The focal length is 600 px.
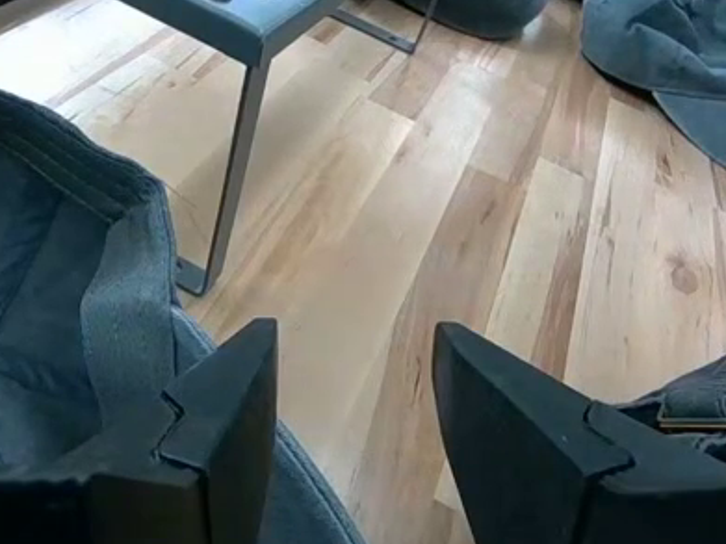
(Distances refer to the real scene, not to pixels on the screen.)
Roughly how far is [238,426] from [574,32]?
66.8 centimetres

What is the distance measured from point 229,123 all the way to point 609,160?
0.977 ft

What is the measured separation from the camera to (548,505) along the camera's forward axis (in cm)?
7.1

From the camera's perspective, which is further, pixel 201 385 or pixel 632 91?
pixel 632 91

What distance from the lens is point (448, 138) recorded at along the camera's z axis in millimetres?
437

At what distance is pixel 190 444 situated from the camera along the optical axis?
62mm

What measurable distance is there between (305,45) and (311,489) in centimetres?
36.9

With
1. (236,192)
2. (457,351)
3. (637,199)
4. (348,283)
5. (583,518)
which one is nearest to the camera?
(583,518)

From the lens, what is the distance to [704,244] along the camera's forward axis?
1.469 feet

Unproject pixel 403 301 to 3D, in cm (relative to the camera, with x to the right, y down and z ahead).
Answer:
(2.1, 1.6, 32.4)

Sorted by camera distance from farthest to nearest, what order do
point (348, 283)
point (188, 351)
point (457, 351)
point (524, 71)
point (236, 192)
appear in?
1. point (524, 71)
2. point (348, 283)
3. point (236, 192)
4. point (188, 351)
5. point (457, 351)

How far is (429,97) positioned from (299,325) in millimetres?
250

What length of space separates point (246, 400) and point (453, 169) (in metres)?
0.359

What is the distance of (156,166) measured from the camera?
331mm

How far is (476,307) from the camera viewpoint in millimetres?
337

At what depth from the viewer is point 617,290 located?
0.384 m

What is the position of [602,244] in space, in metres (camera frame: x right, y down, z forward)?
(0.156, -0.019, 0.411)

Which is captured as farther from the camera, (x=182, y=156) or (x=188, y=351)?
(x=182, y=156)

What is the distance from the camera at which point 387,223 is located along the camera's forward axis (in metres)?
0.359

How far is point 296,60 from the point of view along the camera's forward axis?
44.3 centimetres

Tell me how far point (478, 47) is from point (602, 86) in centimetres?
12.2

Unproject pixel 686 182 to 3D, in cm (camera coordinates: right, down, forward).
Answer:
(25.3, -7.1, 49.5)
